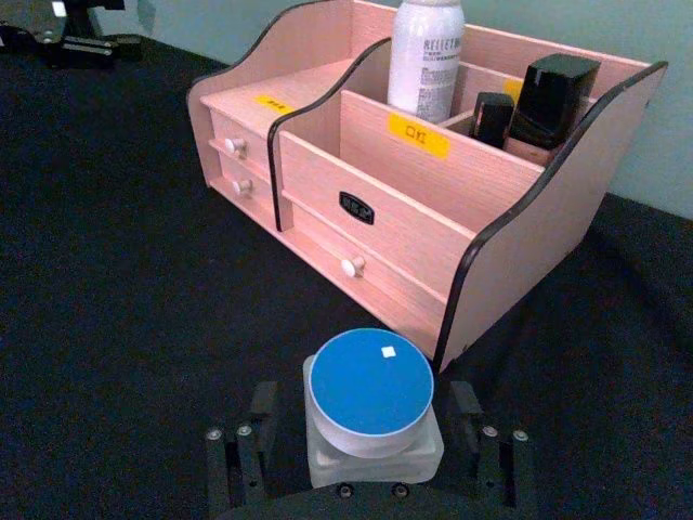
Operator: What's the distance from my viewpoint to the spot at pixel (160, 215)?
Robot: 37.0 centimetres
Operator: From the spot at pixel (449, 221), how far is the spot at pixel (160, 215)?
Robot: 26.6 centimetres
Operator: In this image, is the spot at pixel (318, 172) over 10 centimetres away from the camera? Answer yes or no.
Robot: yes
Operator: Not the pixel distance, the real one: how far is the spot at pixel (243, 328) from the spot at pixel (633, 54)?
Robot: 37.2 centimetres
